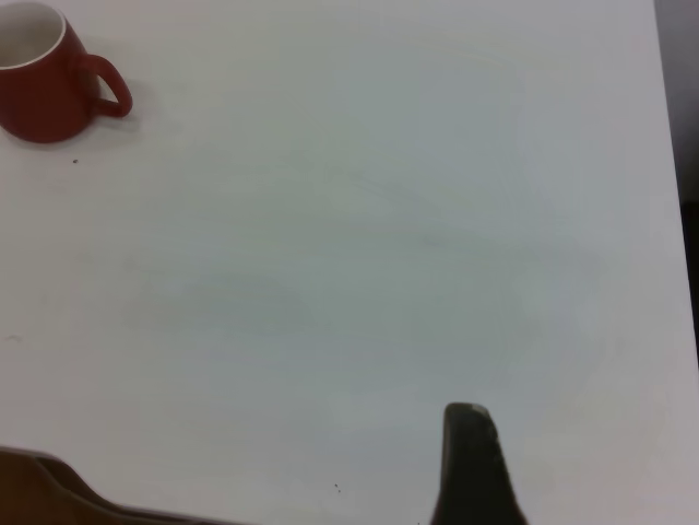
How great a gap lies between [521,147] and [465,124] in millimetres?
53

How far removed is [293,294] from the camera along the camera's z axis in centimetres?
51.8

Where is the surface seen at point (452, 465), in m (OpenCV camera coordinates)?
(0.016, 0.030, 0.101)

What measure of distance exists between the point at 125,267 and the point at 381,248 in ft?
0.67

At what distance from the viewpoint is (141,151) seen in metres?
0.58

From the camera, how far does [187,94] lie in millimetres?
608

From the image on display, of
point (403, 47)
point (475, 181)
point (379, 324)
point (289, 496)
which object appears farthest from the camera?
point (403, 47)

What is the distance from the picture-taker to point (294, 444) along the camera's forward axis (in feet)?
1.53

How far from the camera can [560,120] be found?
602mm

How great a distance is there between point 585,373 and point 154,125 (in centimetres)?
41.3

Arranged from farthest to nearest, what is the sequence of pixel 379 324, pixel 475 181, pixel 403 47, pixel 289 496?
1. pixel 403 47
2. pixel 475 181
3. pixel 379 324
4. pixel 289 496

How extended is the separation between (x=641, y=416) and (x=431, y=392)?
15.0cm

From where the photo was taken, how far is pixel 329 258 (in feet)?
1.75

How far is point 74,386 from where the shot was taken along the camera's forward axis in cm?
48.2

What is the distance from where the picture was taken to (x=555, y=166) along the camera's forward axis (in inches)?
22.77

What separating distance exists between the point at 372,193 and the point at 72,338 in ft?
0.86

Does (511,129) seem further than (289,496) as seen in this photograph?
Yes

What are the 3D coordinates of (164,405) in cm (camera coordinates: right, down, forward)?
(-12.8, 9.8, 47.7)

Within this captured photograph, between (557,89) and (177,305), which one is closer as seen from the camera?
(177,305)

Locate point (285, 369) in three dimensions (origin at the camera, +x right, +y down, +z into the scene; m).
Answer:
(-0.043, 0.075, 0.491)

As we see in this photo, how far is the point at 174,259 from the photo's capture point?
53.0 centimetres

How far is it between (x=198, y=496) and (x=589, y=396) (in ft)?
0.93
